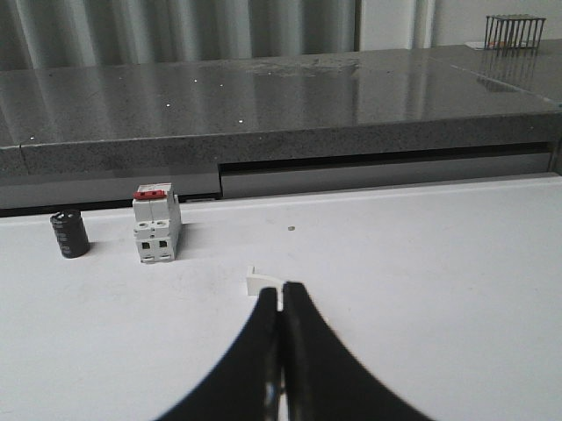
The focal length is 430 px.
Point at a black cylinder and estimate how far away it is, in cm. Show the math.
Location: (67, 223)
Edge pixels: (63, 210), (78, 256)
Apparent span = sqrt((78 - 63)^2 + (256 - 210)^2) = 48 px
Actual span: about 5.3 cm
Distance = focal length * actual span / apparent span = 430 * 5.3 / 48 = 47.5 cm
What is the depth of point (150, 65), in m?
1.00
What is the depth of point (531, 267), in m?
0.43
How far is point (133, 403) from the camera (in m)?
0.31
